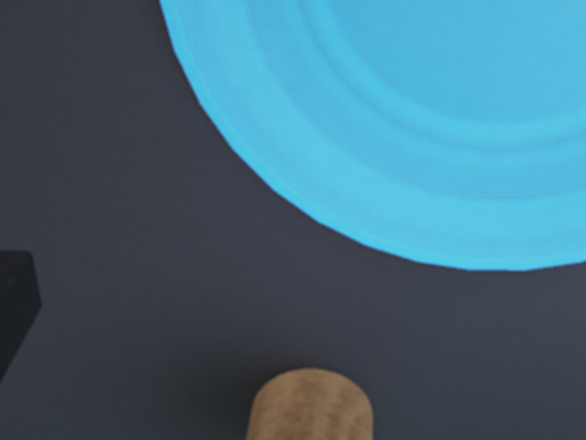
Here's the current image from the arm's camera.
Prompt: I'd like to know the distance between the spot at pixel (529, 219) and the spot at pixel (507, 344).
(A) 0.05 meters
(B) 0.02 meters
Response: (A) 0.05 meters

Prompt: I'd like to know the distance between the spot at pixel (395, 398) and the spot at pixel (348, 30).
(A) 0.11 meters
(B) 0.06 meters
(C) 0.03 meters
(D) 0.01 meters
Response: (A) 0.11 meters

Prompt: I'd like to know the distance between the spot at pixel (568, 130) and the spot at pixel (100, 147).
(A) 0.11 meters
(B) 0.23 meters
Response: (A) 0.11 meters

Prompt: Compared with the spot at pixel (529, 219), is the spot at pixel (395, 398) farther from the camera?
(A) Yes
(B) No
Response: (A) Yes

